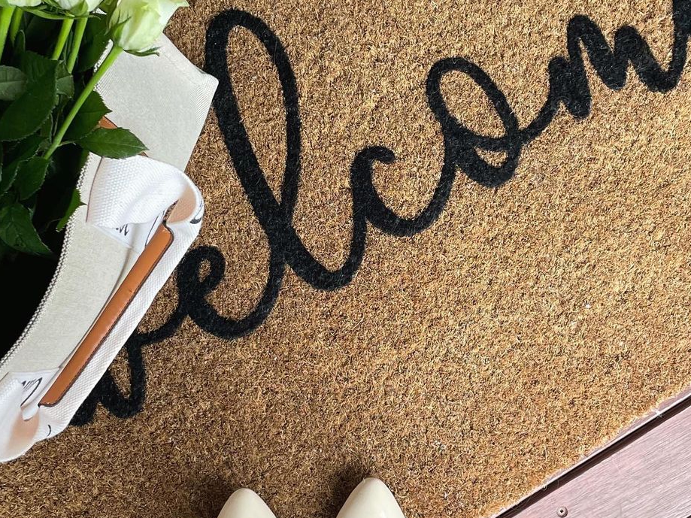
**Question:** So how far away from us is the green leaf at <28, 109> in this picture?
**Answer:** 20.2 inches

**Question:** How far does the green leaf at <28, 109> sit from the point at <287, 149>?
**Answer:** 19.9 inches

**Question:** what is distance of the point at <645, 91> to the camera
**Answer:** 40.5 inches

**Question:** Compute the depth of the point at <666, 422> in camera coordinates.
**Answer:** 40.7 inches

